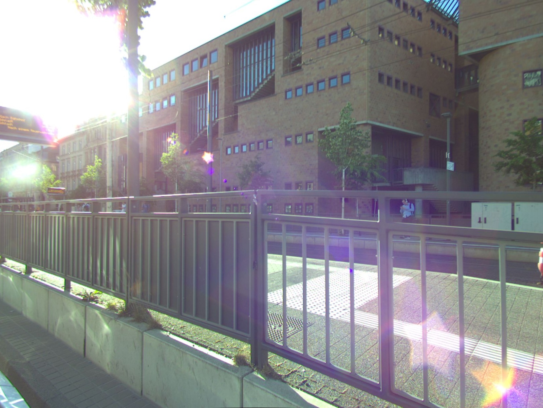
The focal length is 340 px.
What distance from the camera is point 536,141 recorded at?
19186 millimetres

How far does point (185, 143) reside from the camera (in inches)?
1752

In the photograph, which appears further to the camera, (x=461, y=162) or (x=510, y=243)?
(x=461, y=162)

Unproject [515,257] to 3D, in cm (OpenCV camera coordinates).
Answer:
(645, 137, 928)

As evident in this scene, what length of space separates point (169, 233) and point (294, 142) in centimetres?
1704

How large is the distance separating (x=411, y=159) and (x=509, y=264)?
26.8 metres

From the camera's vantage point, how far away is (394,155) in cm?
3228

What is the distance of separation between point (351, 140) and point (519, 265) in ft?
26.6

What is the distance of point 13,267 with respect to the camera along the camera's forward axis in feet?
16.4

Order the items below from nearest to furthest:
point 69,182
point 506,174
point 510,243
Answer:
point 510,243 < point 506,174 < point 69,182

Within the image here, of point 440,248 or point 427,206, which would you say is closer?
point 440,248

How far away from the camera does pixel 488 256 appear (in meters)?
9.65

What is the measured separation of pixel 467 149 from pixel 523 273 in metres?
35.9

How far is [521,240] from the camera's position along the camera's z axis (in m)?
11.4

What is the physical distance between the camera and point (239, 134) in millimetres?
36976

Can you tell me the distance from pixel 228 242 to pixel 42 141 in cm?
799

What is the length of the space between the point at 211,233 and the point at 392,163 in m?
21.3

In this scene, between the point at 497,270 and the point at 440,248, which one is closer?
the point at 497,270

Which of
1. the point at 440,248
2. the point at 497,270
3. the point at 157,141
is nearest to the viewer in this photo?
the point at 497,270

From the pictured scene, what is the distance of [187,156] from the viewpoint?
4254 cm

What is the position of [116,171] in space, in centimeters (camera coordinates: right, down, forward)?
(-2550, -514, 5468)

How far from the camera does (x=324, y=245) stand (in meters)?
12.8

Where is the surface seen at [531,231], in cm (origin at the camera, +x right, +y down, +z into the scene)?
(835, 85, 1126)
